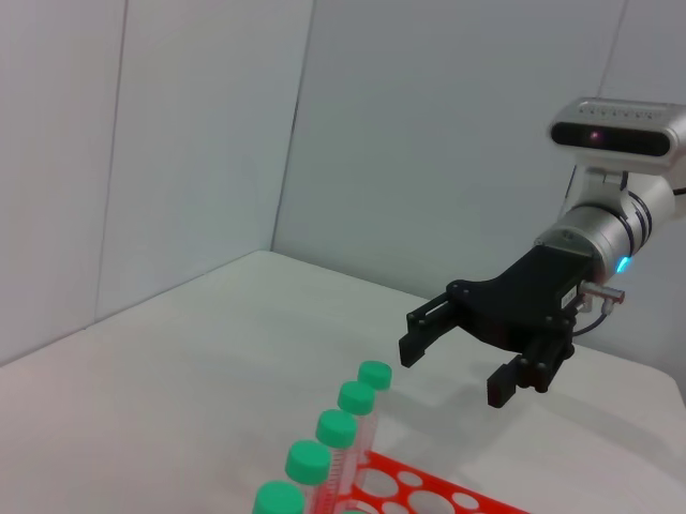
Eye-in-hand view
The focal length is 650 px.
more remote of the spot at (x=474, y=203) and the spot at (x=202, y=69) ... the spot at (x=474, y=203)
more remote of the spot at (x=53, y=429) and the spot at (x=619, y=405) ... the spot at (x=619, y=405)
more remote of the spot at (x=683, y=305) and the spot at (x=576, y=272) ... the spot at (x=683, y=305)
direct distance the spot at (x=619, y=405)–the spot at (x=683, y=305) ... 21 centimetres
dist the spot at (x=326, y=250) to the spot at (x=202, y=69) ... 37 centimetres
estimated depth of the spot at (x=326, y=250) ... 98 centimetres
